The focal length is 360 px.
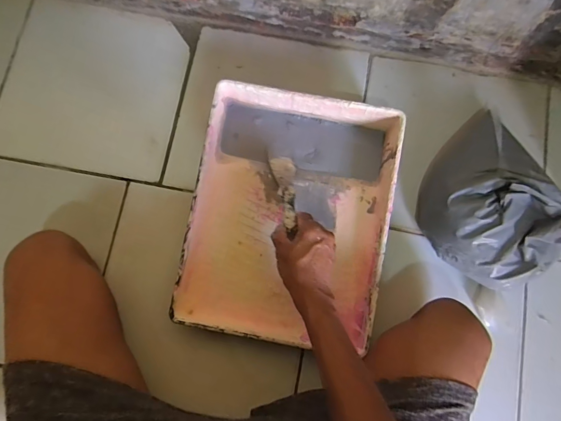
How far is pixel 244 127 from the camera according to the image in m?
0.588

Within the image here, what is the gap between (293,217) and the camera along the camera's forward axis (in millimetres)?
505

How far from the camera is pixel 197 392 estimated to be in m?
0.552

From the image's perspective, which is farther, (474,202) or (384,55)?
(384,55)

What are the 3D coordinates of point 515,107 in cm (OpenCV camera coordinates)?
(39.4, -17.3, 61.6)

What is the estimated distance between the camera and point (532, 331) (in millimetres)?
559

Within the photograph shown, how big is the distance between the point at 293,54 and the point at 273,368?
51.7cm

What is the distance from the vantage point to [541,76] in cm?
62.3

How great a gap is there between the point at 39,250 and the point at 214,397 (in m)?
0.321

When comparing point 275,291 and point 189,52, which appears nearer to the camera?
point 275,291

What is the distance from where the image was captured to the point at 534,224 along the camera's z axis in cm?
47.9

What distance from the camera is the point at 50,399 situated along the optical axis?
388mm

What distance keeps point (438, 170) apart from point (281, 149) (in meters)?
0.247

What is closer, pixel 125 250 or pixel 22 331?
pixel 22 331

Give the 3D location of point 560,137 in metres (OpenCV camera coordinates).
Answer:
(0.467, -0.121, 0.614)

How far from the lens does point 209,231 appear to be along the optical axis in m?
0.545

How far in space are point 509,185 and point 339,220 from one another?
23.0 centimetres

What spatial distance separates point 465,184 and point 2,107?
0.758m

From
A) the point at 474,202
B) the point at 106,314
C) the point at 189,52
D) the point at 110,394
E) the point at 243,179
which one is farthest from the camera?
the point at 189,52

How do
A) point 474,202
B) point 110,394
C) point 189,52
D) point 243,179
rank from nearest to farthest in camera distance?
point 110,394 < point 474,202 < point 243,179 < point 189,52

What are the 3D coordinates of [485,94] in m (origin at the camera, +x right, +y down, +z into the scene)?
(0.345, -0.195, 0.617)

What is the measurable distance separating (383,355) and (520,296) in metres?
0.265

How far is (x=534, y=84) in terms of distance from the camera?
0.622 metres
